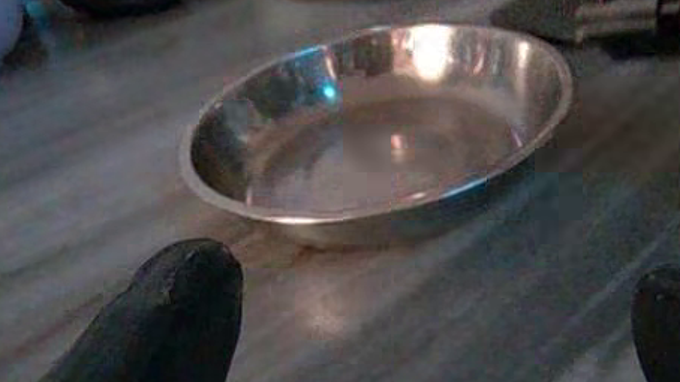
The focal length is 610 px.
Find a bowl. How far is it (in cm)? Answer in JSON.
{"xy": [379, 135], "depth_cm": 27.2}
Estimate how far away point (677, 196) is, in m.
0.205
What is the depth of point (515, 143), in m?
0.248
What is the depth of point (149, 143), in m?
0.307
